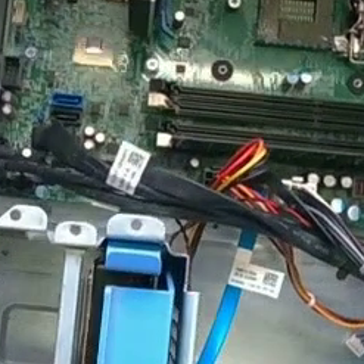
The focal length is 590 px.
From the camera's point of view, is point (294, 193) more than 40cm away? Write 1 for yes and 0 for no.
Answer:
0
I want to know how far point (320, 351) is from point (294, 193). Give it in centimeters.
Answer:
The distance separating point (320, 351) and point (294, 193) is roughly 11.2cm.
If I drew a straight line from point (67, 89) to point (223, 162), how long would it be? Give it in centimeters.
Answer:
The actual distance between point (67, 89) and point (223, 162) is close to 9.4cm.
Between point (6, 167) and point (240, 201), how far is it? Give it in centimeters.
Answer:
As the crow flies, point (240, 201) to point (6, 167) is 11.2cm.
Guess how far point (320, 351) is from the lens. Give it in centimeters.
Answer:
In this image, the depth of point (320, 351) is roughly 33.6cm.
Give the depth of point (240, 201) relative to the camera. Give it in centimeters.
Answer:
Judging by eye, point (240, 201) is 27.5cm from the camera.
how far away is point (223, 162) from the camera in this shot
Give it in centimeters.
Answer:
Judging by eye, point (223, 162) is 31.7cm from the camera.
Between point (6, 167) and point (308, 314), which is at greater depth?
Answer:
In this photo, of point (6, 167) and point (308, 314), the more distant one is point (308, 314).
